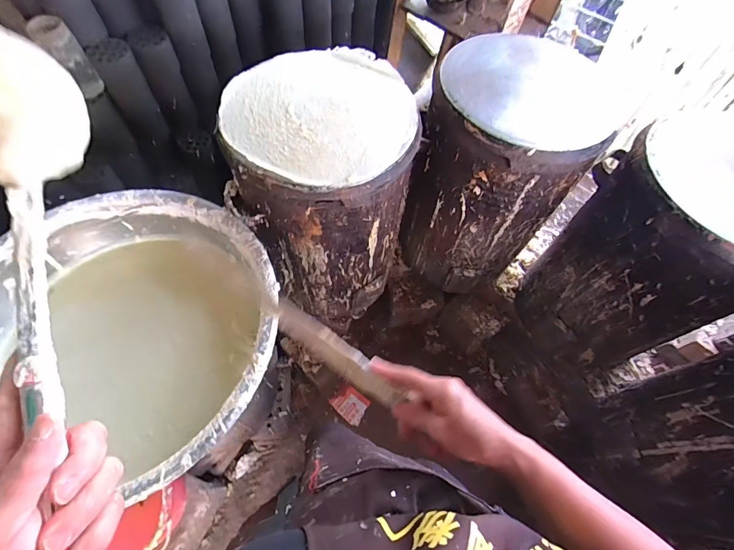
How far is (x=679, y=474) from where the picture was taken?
2.494ft

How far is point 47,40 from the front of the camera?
836 millimetres

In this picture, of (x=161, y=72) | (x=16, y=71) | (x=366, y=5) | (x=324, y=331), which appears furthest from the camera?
(x=366, y=5)

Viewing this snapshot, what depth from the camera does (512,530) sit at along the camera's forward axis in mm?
277

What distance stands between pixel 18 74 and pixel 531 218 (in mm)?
890

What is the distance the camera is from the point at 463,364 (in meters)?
1.346

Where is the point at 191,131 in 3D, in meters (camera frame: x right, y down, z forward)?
(-0.541, -0.443, 1.148)

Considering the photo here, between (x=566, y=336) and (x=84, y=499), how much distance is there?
1120 mm

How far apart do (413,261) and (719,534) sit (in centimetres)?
93.5

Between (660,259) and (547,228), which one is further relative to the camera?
(547,228)

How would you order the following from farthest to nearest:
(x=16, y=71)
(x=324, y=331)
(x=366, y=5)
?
1. (x=366, y=5)
2. (x=324, y=331)
3. (x=16, y=71)

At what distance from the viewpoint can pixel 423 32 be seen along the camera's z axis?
5.566 feet

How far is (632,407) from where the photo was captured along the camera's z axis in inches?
34.36

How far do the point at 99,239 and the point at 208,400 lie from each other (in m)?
0.440

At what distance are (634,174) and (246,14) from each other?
1.110m

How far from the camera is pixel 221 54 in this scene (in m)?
1.104

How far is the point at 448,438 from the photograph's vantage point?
1.108ft

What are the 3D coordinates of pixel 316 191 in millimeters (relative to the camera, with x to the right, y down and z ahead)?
(-88, -145, 650)

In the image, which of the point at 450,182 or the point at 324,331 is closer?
the point at 324,331

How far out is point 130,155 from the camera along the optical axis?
1.116 metres

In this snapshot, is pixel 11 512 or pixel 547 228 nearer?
pixel 11 512

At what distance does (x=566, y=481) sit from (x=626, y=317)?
717 mm

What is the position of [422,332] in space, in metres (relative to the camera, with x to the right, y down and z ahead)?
(0.202, 0.211, 1.369)
